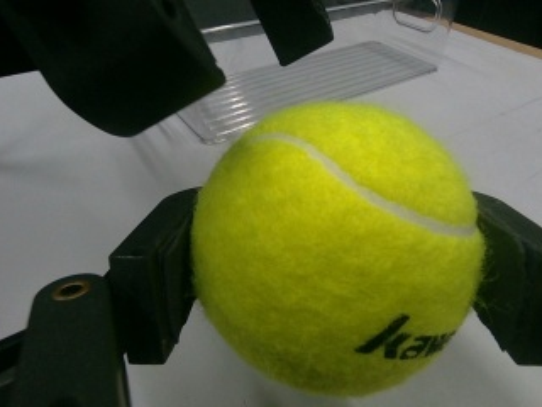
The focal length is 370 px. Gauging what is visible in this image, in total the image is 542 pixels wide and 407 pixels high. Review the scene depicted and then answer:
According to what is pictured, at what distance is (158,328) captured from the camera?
69mm

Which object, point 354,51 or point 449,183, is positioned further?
point 354,51

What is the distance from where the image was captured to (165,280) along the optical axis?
0.071 m

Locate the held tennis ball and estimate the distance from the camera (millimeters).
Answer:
(337, 250), 49 millimeters

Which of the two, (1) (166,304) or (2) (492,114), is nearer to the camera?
(1) (166,304)

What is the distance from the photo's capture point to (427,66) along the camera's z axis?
344 millimetres

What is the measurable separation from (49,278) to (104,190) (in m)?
0.061

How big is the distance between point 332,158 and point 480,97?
0.314 metres

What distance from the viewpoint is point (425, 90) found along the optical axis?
31.2 centimetres

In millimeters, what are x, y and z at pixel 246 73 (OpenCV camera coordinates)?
(-21, -114, 327)

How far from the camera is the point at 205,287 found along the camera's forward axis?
66mm

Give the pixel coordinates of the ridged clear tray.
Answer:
(320, 77)

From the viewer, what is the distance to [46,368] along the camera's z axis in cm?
5.0

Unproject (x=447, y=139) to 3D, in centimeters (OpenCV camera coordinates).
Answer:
(12.6, -4.5, 25.2)

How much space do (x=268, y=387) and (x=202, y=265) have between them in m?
0.086

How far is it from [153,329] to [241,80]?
0.916 feet

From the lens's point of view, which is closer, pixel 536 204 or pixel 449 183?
pixel 449 183

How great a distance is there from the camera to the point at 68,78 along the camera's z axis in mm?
58

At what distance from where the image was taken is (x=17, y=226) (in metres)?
0.196
